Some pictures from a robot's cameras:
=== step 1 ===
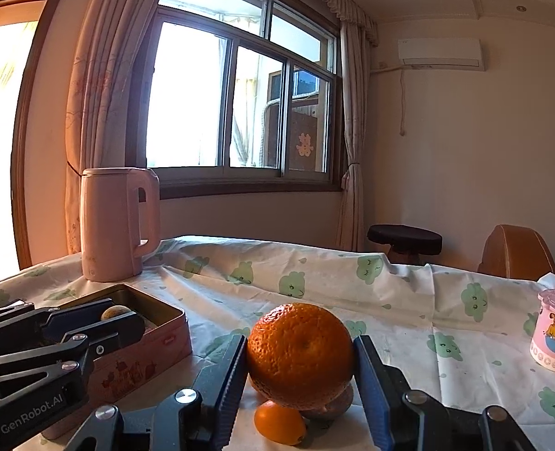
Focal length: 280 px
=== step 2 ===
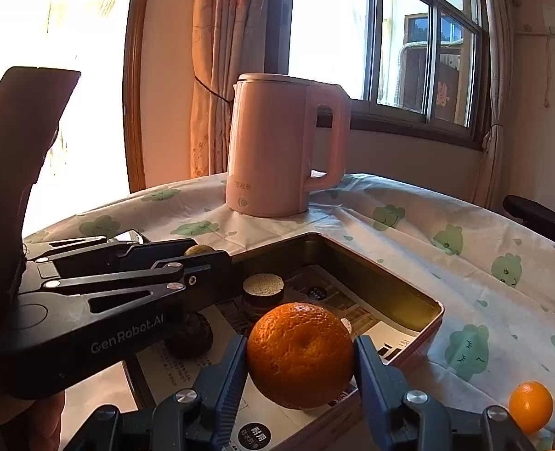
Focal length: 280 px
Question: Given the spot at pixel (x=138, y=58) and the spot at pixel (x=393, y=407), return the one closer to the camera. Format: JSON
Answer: {"answer": "spot at pixel (x=393, y=407)"}

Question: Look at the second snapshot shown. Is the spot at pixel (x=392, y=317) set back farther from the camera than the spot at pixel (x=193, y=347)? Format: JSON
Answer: {"answer": true}

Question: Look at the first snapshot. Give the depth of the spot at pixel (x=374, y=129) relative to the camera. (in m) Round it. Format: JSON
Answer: {"answer_m": 2.5}

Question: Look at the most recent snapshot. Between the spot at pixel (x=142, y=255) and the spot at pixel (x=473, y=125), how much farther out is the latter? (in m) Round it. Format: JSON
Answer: {"answer_m": 1.6}

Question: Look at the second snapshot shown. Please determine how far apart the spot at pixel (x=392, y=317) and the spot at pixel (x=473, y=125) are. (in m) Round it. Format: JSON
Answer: {"answer_m": 2.3}

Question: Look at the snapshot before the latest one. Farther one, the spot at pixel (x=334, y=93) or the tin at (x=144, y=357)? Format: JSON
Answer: {"answer": "spot at pixel (x=334, y=93)"}

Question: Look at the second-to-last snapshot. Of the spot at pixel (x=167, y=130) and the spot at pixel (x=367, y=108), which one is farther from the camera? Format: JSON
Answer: {"answer": "spot at pixel (x=367, y=108)"}

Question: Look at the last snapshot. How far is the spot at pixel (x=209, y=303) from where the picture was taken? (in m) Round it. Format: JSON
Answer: {"answer_m": 0.2}

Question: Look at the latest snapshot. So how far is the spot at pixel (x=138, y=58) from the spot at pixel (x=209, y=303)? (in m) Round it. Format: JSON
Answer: {"answer_m": 1.0}

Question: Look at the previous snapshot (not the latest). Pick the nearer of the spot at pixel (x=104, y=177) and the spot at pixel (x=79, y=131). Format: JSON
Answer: {"answer": "spot at pixel (x=104, y=177)"}

